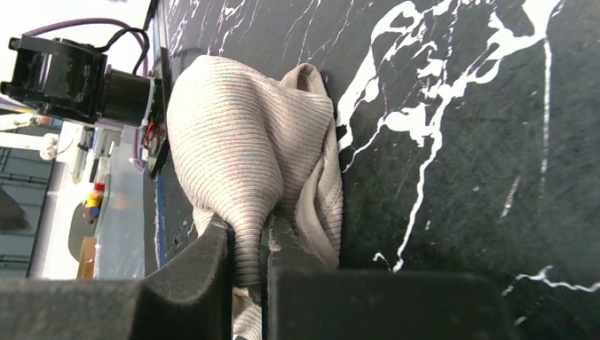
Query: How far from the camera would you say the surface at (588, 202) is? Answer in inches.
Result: 3.1 in
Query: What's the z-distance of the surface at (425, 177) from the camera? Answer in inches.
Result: 4.5 in
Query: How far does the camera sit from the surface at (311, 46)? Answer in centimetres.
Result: 18.1 cm
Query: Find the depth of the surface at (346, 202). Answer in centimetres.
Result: 14.1 cm
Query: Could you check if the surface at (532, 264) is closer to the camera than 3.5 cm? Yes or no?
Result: no
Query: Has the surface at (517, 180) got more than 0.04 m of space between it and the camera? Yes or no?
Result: yes
